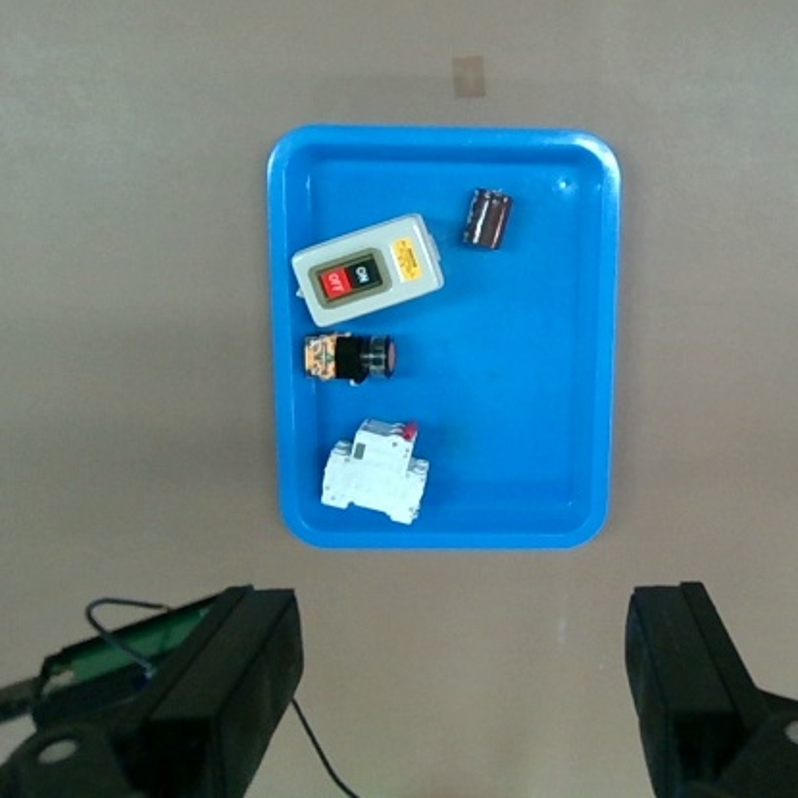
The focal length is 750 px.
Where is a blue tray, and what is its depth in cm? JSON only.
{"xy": [502, 375], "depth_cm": 61.3}
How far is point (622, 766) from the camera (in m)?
0.685
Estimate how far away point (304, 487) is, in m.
0.597
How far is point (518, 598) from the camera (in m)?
0.650
